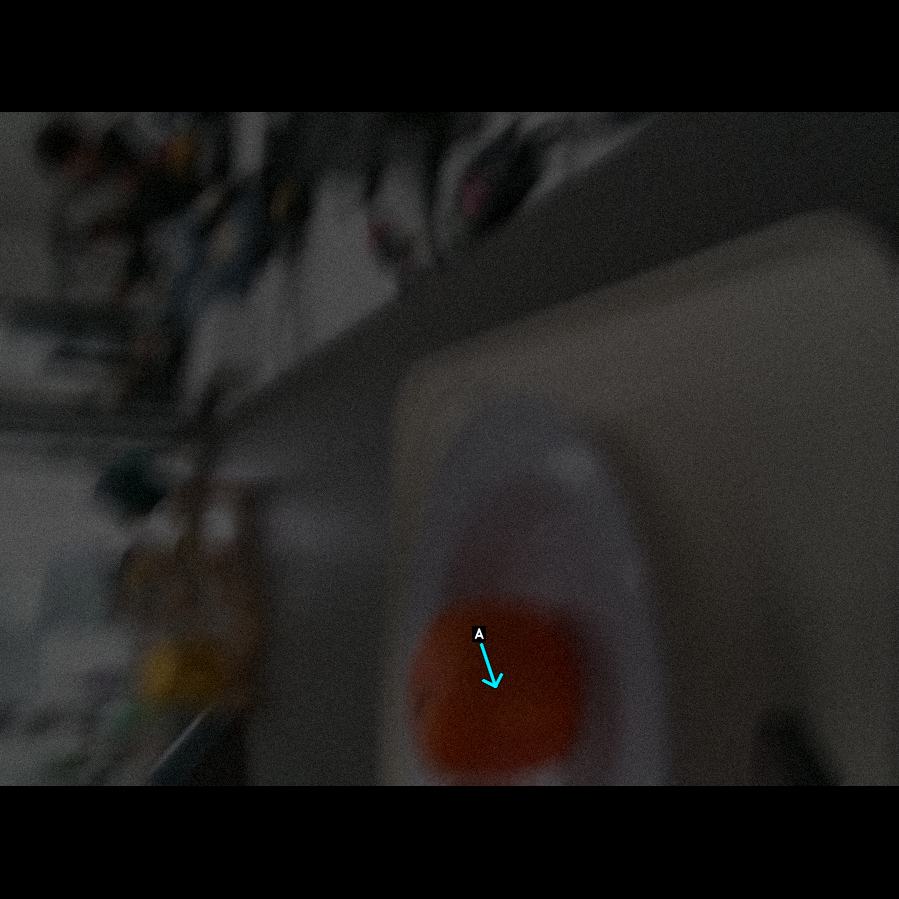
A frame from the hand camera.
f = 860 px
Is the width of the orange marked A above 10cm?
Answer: no
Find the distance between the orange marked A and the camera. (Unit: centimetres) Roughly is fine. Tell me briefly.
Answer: About 31cm.
